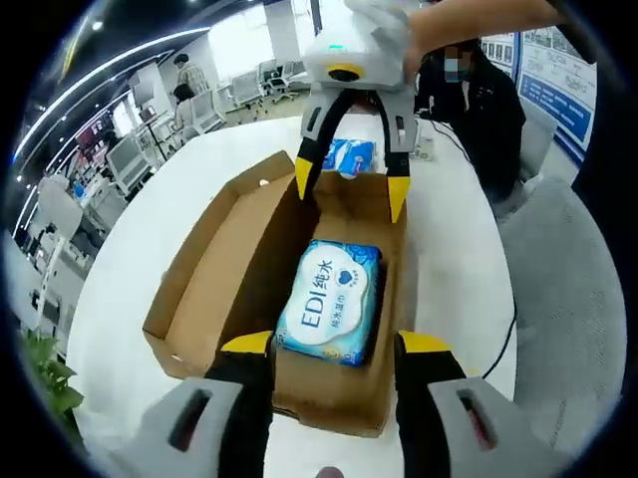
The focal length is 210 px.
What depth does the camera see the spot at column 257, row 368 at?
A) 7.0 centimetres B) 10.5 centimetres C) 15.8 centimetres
A) 7.0 centimetres
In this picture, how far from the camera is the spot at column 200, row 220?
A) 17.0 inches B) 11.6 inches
B) 11.6 inches
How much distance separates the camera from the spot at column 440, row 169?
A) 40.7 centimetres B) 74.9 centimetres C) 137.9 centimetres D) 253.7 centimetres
A) 40.7 centimetres
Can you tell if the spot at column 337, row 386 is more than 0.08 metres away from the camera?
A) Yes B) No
A) Yes
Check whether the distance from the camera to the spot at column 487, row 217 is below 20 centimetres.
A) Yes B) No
B) No
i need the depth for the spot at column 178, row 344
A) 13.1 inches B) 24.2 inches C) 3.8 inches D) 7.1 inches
D) 7.1 inches
